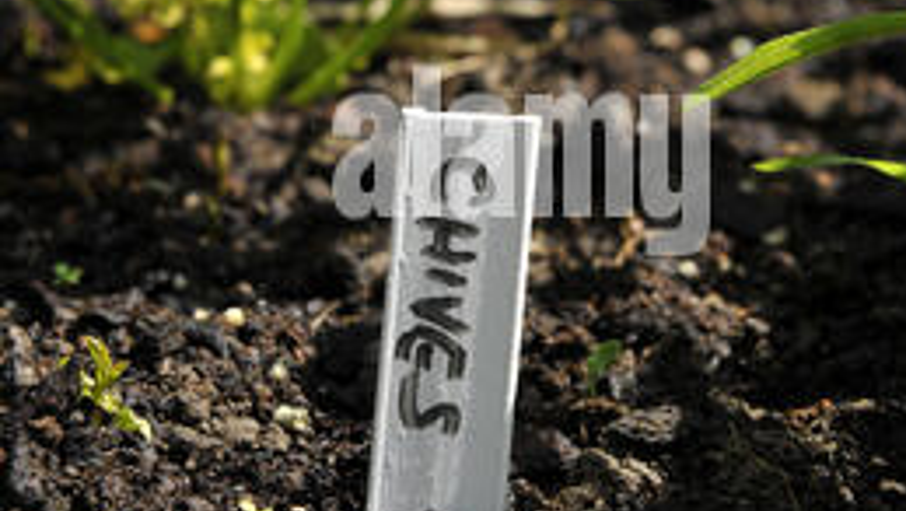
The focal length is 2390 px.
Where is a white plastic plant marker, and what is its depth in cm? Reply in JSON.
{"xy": [453, 320], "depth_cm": 38.1}
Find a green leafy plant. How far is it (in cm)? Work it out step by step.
Position in the image: (106, 390)
Opposite edges: (85, 337), (145, 439)
Span in pixels = sqrt((145 - 85)^2 + (439 - 337)^2) = 118 px
Real span ≈ 2.0 cm
Distance = focal length * real span / span in pixels = 2390 * 2.0 / 118 = 40.5 cm
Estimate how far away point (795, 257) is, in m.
0.467
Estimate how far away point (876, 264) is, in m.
0.464
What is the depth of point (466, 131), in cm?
37.8
